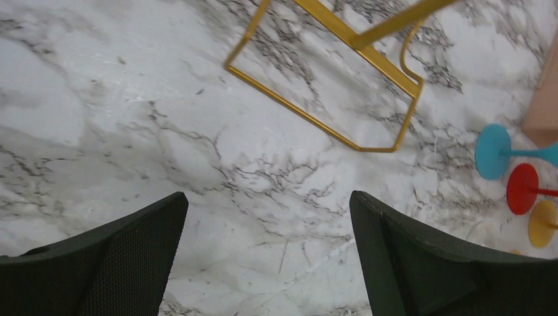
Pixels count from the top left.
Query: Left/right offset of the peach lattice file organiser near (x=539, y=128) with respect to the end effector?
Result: right: 0.353 meters
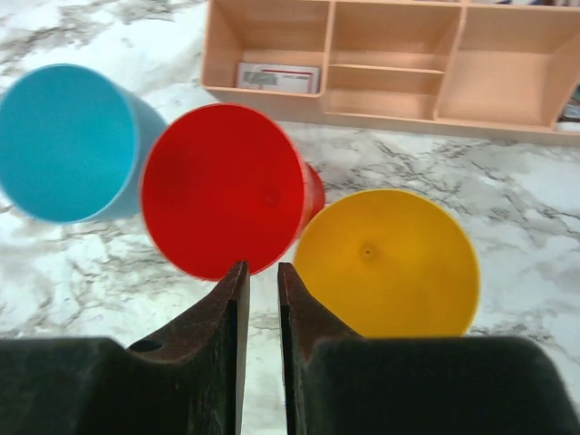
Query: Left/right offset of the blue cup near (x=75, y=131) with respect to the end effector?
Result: left: 0.121 meters
